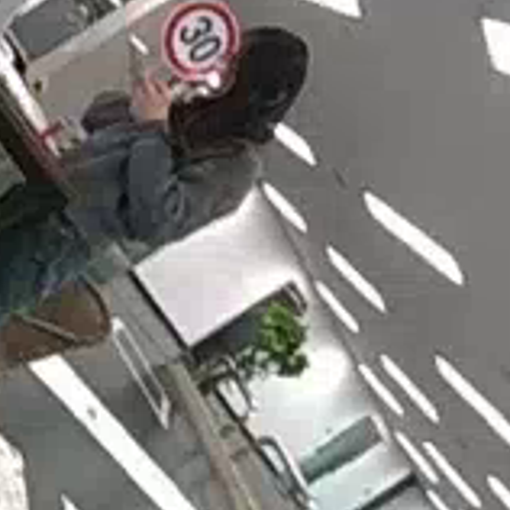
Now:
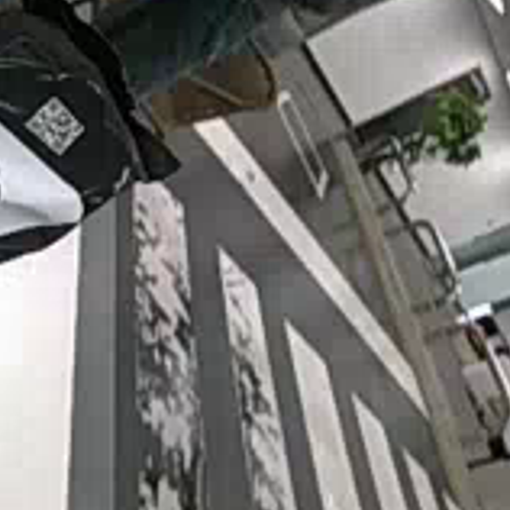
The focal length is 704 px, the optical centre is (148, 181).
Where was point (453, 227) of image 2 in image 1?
[296, 440]
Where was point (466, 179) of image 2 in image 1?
[300, 389]
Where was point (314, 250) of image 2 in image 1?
[165, 486]
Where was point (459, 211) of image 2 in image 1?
[299, 423]
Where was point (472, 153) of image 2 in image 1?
[301, 363]
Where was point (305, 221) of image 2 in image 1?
[151, 455]
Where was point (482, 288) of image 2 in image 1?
[334, 501]
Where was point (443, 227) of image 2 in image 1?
[287, 442]
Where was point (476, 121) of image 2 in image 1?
[298, 331]
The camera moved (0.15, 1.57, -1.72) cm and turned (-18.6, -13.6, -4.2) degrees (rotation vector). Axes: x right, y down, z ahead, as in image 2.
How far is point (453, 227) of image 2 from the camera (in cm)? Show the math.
Same point in image 1: (296, 440)
Lens distortion: small
Corrected for the turn = (296, 440) rotated by (18.6, 13.6, 4.2) degrees = (456, 226)
Disparity in x = 456 - 453 = 3 px, too small to triangulate
Depth ~ 787.6 cm
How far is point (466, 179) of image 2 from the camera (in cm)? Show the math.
Same point in image 1: (300, 389)
Lens distortion: small
Corrected for the turn = (300, 389) rotated by (18.6, 13.6, 4.2) degrees = (469, 178)
Disparity in x = 469 - 466 = 3 px, too small to triangulate
Depth ~ 779.6 cm
